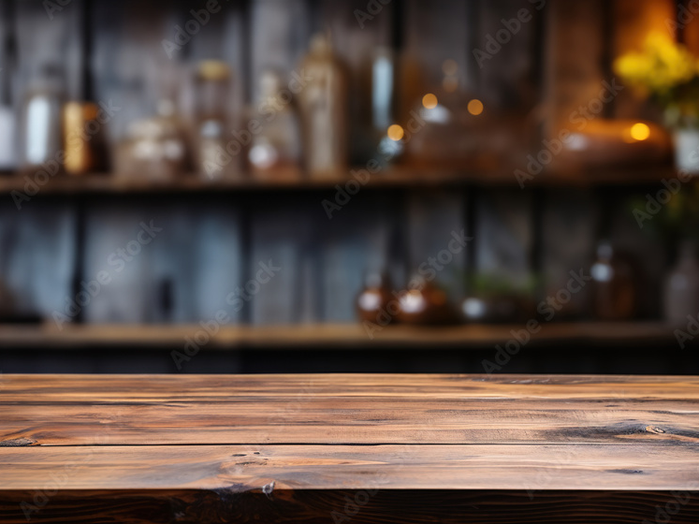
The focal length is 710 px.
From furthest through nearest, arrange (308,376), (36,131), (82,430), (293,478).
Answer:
(36,131) > (308,376) > (82,430) > (293,478)

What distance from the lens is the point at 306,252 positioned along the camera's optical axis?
197 cm

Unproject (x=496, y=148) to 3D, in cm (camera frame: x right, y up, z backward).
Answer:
(36, 28, -179)

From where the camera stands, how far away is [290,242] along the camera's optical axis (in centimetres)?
197

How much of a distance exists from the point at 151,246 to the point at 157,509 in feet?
5.20

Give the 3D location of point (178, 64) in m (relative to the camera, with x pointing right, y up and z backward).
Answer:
(-0.47, 0.54, -1.91)

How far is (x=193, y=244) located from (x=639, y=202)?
1203 millimetres

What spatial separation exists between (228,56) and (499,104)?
736 millimetres

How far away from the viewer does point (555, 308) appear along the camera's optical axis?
1901mm

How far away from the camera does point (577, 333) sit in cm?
183

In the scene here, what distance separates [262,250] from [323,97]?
1.50ft

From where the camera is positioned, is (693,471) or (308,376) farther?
(308,376)

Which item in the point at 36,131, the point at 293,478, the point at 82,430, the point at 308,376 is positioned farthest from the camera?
the point at 36,131

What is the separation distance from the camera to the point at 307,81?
5.91 feet

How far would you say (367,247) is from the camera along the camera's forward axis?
1971 millimetres

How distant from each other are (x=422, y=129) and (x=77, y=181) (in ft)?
2.85

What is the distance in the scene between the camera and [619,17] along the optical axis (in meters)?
1.94

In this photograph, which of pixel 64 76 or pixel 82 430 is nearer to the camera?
pixel 82 430

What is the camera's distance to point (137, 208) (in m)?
1.95

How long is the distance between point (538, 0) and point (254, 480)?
1.76 metres

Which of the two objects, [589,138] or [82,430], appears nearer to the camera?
[82,430]

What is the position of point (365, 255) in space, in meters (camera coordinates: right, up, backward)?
(0.04, 0.02, -1.97)

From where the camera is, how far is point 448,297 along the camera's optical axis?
1.88 m
